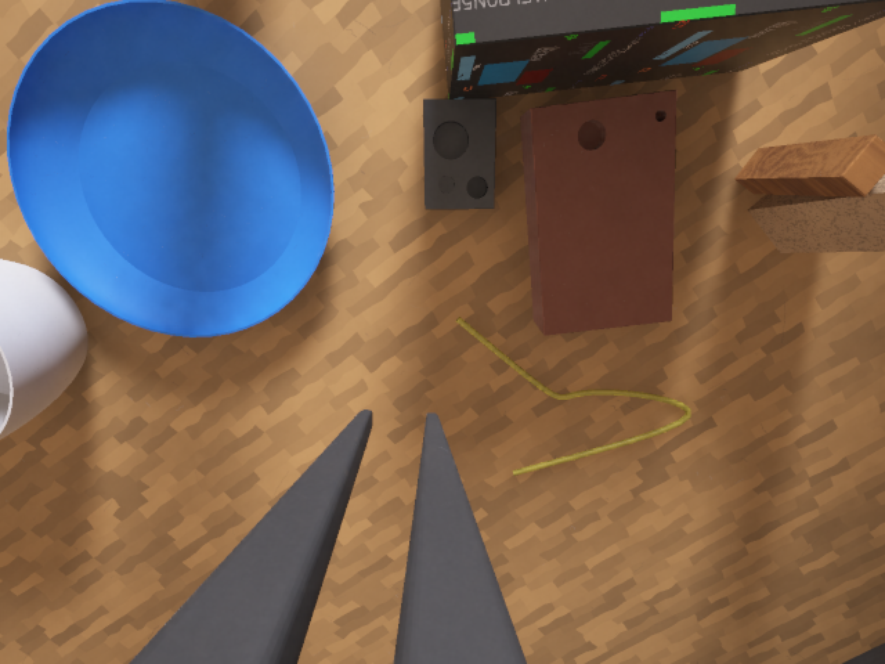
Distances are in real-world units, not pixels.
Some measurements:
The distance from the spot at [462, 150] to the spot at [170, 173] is 22 cm.
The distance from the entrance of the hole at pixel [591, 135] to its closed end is 1 cm.
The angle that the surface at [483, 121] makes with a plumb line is 90°.
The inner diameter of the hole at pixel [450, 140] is 3 cm.
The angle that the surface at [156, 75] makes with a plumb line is 90°.
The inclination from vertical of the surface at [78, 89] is 61°.
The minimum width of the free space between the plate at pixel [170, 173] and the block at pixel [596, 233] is 14 cm.
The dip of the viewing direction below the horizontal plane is 73°.
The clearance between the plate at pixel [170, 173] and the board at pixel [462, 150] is 7 cm.
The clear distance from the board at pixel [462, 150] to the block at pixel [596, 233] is 2 cm.
